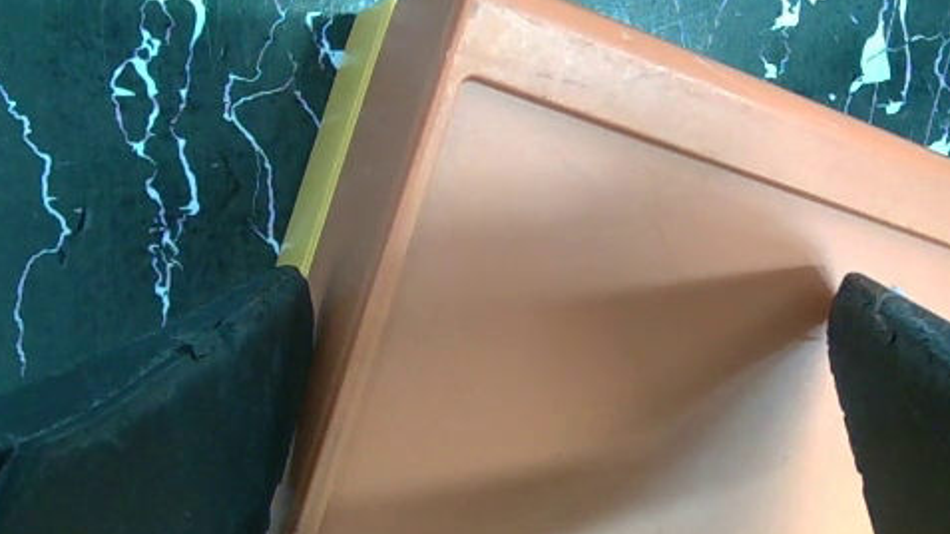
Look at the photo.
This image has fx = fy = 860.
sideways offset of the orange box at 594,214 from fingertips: 0.4 cm to the right
